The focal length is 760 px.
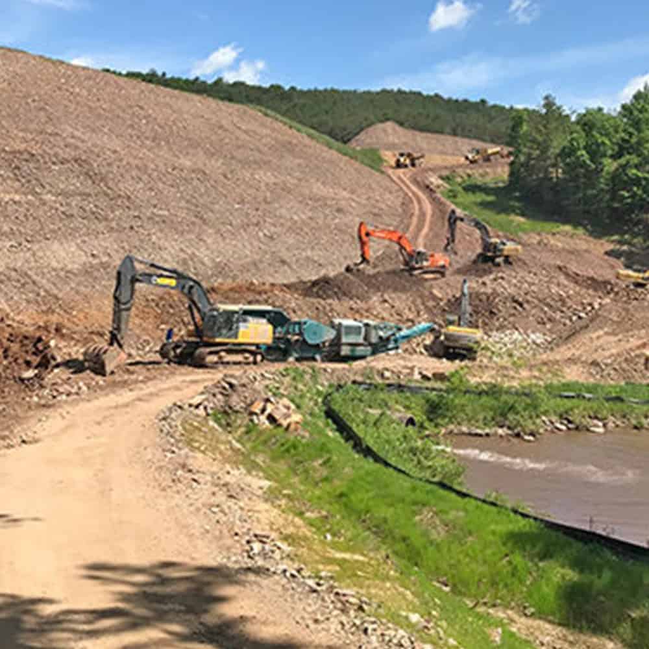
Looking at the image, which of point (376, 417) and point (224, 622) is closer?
point (224, 622)

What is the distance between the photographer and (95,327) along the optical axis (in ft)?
100

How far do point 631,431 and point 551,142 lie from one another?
51.0 m

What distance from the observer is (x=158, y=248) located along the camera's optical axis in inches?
1549

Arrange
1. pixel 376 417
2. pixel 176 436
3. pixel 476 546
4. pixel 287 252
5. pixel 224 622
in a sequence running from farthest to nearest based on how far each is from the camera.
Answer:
pixel 287 252 → pixel 376 417 → pixel 176 436 → pixel 476 546 → pixel 224 622

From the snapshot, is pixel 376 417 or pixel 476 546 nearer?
pixel 476 546

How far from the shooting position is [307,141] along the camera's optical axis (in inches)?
2611

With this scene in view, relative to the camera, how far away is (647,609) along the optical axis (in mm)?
11516

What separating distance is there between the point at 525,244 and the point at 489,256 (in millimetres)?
10064

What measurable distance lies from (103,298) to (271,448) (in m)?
17.2

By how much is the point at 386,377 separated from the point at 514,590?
17.6 m

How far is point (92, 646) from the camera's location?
8.05 m

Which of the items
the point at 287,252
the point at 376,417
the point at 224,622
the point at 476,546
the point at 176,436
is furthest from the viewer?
the point at 287,252

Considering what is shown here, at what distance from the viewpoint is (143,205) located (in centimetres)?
4156

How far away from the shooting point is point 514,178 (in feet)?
254

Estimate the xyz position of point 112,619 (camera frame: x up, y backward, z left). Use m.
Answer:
(-3.38, -8.72, 2.43)

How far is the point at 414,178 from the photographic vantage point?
7431 centimetres

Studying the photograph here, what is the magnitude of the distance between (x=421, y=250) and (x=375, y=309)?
808 cm

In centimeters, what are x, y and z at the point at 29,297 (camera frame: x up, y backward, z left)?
(112, -3166, 1229)

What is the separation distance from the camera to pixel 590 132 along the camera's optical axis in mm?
72812

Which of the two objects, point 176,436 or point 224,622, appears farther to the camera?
point 176,436

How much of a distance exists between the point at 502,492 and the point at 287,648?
13.8 metres

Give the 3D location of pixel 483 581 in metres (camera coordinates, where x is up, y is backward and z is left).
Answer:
(-4.40, -12.98, -2.72)
